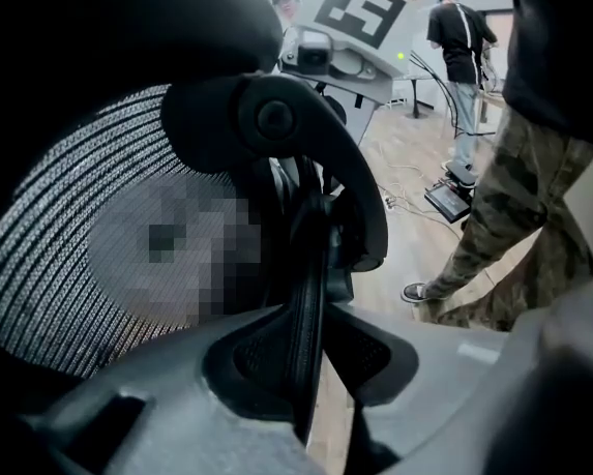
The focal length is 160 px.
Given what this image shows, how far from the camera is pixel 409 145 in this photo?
1.410 metres

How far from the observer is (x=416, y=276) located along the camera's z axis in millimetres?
757

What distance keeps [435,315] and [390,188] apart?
3.358 ft

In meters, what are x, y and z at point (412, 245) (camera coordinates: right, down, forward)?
(0.746, 0.062, 0.859)

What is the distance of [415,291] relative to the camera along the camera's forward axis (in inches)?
28.26

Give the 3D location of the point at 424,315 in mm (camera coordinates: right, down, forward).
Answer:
(687, 436, 649)

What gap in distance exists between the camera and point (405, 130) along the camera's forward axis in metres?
1.617

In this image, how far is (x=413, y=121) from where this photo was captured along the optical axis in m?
1.682

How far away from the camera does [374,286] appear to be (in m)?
0.835

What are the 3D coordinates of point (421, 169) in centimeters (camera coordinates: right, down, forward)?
(119.9, -65.1, 115.7)

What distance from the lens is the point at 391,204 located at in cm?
108.9

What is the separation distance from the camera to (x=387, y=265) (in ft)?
2.840

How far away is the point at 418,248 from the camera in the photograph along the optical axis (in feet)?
2.725
